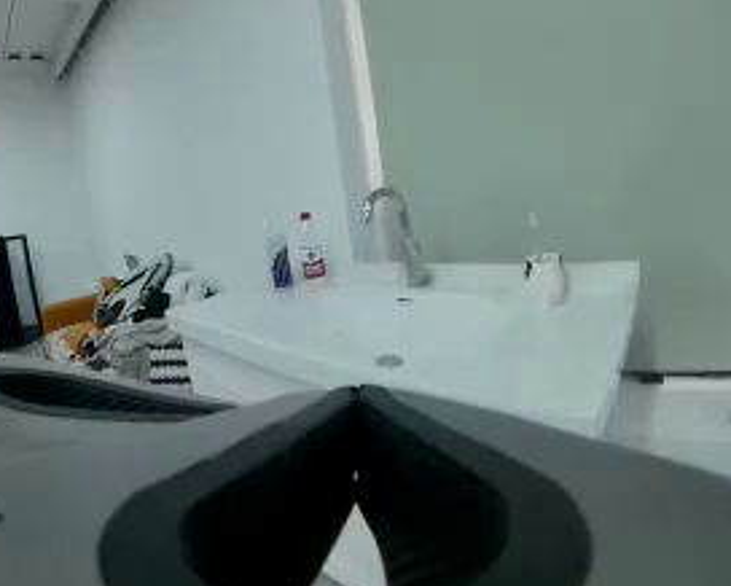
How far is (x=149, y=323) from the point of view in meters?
1.478

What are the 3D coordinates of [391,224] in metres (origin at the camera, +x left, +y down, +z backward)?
(-0.084, -0.220, -1.309)

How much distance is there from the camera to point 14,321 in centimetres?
308.0

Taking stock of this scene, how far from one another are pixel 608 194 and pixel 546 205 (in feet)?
0.522

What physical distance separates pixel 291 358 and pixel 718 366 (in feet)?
3.312

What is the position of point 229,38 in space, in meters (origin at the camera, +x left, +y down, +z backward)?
(0.554, -0.994, -1.356)

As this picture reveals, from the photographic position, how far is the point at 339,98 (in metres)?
1.145

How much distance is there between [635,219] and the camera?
0.872m

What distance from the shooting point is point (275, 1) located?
1.152m

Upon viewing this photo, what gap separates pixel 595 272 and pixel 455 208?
0.473 m

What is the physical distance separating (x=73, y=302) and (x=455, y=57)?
2662mm

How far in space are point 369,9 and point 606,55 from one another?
2.508 feet

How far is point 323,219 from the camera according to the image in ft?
4.202

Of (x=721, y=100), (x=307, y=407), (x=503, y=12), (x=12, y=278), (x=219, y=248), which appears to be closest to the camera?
(x=307, y=407)

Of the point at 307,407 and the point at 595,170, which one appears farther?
the point at 595,170

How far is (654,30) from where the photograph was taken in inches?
26.93

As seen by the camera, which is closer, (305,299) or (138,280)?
(305,299)

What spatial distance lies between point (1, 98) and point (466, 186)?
456.3 cm

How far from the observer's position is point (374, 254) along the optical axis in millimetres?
1271

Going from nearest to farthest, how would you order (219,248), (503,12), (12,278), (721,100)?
1. (721,100)
2. (503,12)
3. (219,248)
4. (12,278)

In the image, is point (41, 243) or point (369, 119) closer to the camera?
point (369, 119)

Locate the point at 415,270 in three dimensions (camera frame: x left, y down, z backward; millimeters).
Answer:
(-121, -54, -993)

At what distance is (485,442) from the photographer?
8.3 centimetres
